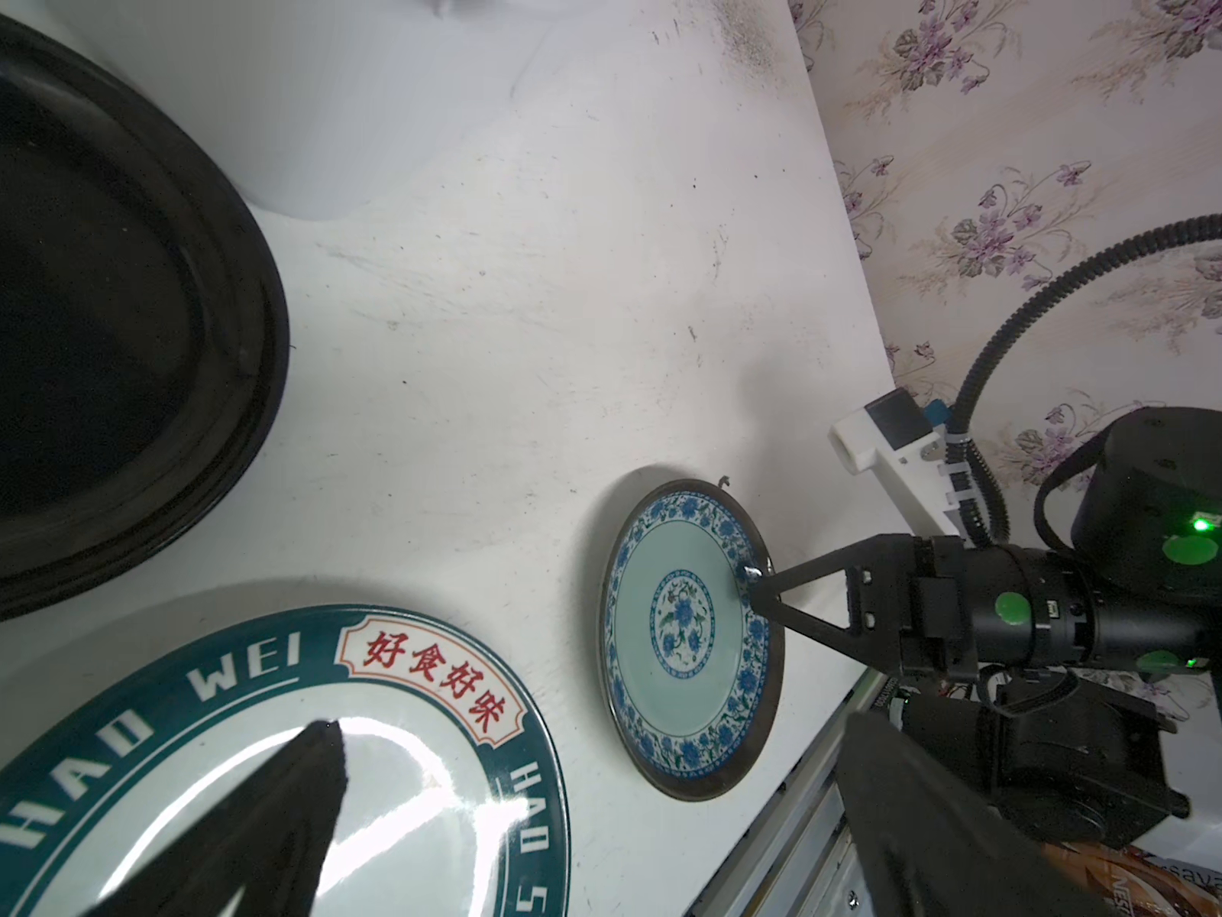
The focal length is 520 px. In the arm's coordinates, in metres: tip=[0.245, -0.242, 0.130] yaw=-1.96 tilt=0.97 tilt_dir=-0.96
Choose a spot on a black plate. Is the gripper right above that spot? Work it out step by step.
Black plate: at (80, 307)
Going straight down, the gripper lands at: (387, 691)
Offset right in the image: about -0.098 m
Offset up in the image: about 0.101 m
Image right, in the arm's axes = (cos(yaw), sin(yaw)) = (cos(-1.96), sin(-1.96)) = (-0.379, -0.925)
Image up, in the arm's axes = (-sin(yaw), cos(yaw)) = (0.925, -0.379)
Move = offset right * image right + offset up * image up = -0.098 * (-0.379, -0.925) + 0.101 * (0.925, -0.379) = (0.131, 0.052) m
New position = tip + move = (0.245, -0.242) + (0.131, 0.052) = (0.376, -0.190) m
Distance to move = sqrt(0.131^2 + 0.052^2) = 0.141 m
Lined up (within 0.02 m)? 0.141 >= 0.02, so no
